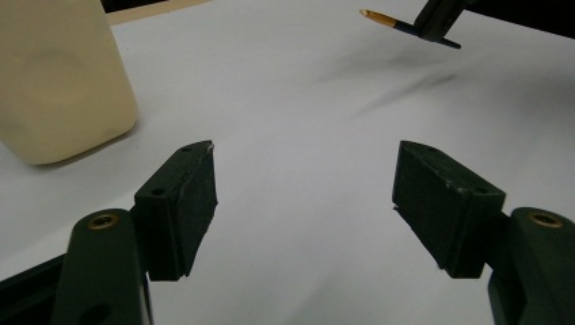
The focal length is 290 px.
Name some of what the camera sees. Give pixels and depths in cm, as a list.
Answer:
- cup (57,81): 17.1 cm
- pen (399,25): 26.3 cm

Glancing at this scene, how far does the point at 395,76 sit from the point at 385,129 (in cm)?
9.8

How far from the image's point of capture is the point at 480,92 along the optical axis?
1.010 ft

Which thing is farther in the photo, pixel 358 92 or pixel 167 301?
pixel 358 92

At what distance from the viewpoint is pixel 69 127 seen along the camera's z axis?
0.190 metres

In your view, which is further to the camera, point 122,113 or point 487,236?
point 122,113

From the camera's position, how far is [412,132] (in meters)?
0.252

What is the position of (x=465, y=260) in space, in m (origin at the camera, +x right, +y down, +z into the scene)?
(0.046, 0.025, 0.074)

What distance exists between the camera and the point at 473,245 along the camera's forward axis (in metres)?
0.073

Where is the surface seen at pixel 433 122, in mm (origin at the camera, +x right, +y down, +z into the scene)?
(133, -36, 265)

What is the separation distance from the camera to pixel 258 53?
335 millimetres

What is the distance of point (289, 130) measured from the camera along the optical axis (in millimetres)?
243

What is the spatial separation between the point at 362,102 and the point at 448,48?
0.646ft

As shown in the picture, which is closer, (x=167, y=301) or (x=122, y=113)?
(x=167, y=301)

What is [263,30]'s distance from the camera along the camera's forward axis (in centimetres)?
38.2

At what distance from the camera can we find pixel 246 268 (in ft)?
0.521

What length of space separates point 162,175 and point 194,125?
167mm

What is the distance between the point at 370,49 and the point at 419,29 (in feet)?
0.296
